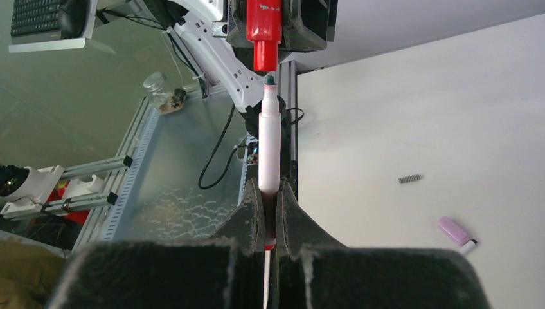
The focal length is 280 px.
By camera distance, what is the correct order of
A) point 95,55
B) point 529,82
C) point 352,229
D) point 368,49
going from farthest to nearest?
1. point 95,55
2. point 368,49
3. point 529,82
4. point 352,229

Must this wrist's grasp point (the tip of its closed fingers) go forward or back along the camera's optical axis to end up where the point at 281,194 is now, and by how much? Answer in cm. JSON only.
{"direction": "back", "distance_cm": 3.2}

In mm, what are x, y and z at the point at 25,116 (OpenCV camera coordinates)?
(-1412, -217, 1553)

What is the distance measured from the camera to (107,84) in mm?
1447

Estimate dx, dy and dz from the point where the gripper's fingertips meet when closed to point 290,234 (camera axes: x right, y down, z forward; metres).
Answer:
(0.006, 0.006, -0.070)

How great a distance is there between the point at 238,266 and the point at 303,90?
743mm

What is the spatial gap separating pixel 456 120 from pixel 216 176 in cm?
53.2

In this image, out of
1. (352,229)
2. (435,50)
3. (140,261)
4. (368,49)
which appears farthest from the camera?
(368,49)

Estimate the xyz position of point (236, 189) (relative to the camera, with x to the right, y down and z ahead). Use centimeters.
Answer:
(-8.7, 7.9, 62.7)

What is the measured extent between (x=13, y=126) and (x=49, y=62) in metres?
0.506

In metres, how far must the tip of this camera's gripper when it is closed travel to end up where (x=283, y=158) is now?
0.479

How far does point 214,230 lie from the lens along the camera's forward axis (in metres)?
0.583

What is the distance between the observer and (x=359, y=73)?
2.346ft

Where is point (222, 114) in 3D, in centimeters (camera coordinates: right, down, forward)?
(-15.0, -11.4, 80.2)

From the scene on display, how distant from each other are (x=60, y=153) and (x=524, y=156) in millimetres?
2184

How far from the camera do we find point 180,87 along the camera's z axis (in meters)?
0.918

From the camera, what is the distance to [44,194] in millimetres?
815

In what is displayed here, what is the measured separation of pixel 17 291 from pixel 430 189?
1.052 m

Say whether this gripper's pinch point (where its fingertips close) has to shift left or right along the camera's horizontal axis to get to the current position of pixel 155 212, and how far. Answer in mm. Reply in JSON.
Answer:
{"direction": "left", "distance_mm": 287}

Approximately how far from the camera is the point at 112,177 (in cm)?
80.7

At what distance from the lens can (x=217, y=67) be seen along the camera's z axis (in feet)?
1.637

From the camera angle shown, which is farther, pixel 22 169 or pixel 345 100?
pixel 22 169

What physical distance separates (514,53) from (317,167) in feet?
1.613

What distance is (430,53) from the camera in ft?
2.206

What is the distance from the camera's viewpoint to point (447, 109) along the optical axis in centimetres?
56.7

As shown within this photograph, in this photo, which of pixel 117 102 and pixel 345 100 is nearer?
pixel 345 100
